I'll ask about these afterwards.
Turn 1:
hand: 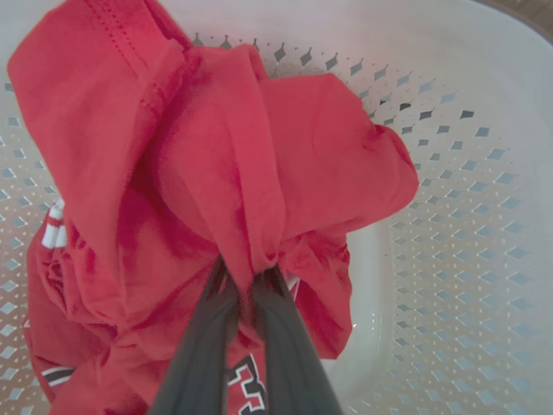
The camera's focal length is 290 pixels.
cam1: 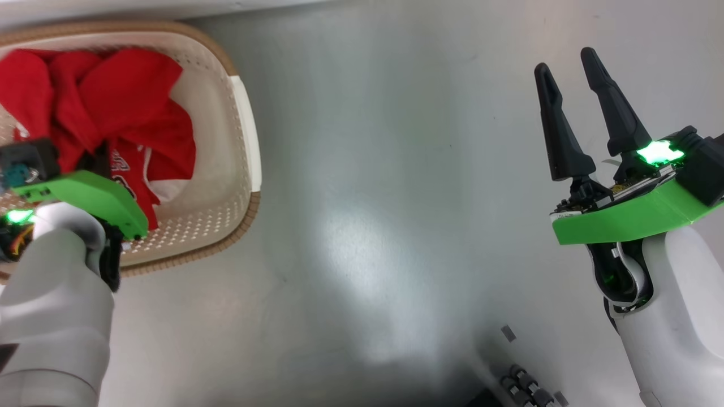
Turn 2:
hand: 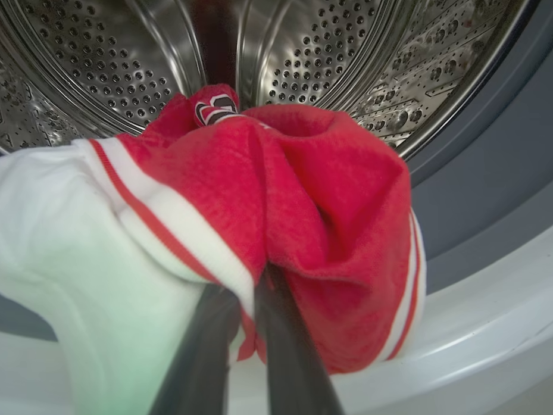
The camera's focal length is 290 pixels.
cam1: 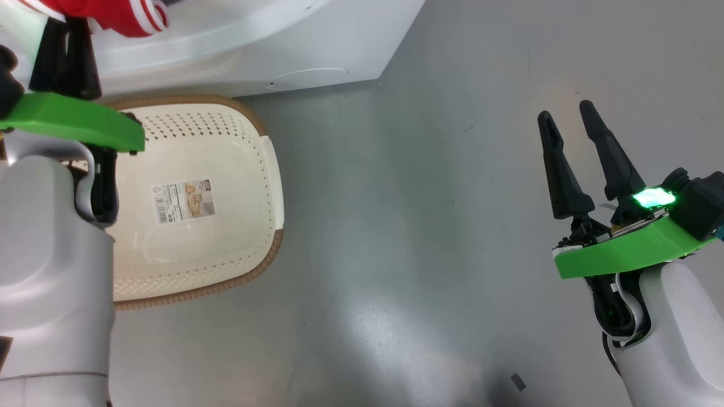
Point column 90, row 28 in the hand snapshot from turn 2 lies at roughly 327mm from the camera.
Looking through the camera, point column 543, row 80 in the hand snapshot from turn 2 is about 135mm away.
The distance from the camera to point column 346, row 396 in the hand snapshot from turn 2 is 180mm.
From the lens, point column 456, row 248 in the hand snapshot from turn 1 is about 165mm away.
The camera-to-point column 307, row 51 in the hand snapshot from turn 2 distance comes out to 399mm.
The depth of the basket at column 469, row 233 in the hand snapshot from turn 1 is 158mm.
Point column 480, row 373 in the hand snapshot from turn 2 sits 178mm from the camera.
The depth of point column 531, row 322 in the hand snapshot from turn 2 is 167mm.
